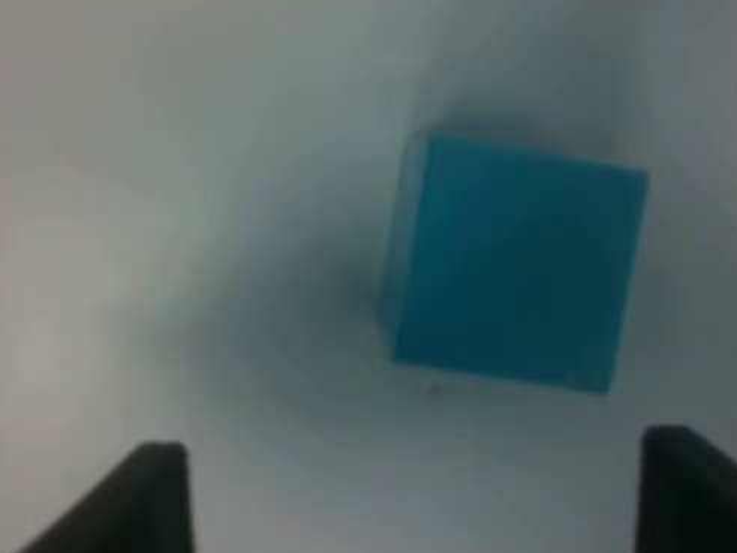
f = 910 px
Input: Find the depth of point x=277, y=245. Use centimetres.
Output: The camera is 19.8 cm from point x=277, y=245.
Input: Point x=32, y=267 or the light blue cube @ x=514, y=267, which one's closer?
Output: The light blue cube @ x=514, y=267, I think.
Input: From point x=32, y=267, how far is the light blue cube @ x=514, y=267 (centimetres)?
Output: Estimated: 10.3 cm.
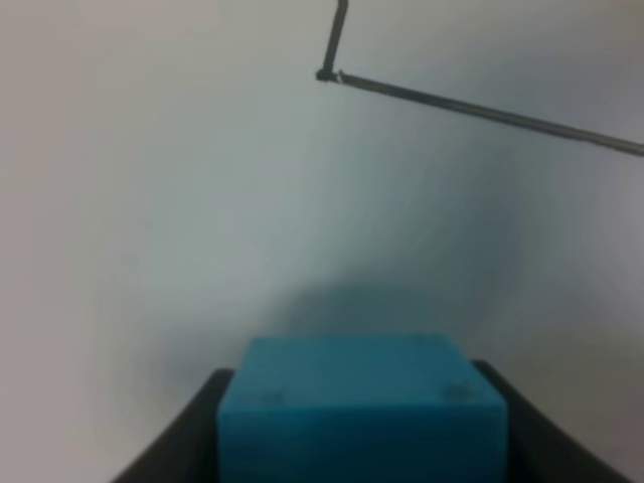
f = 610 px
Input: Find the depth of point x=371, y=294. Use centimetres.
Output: The camera is 16.3 cm from point x=371, y=294.
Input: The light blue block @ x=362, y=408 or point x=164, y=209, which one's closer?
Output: The light blue block @ x=362, y=408, I think.
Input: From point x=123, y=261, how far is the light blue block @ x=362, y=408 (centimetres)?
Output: Estimated: 8.9 cm.
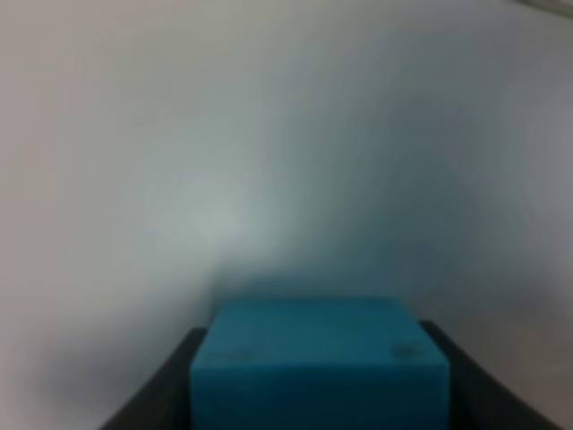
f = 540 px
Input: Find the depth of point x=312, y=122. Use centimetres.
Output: The camera is 12.5 cm from point x=312, y=122.
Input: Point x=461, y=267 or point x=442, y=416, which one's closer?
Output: Point x=442, y=416, I think.
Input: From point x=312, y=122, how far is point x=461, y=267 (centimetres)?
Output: Estimated: 4.9 cm.
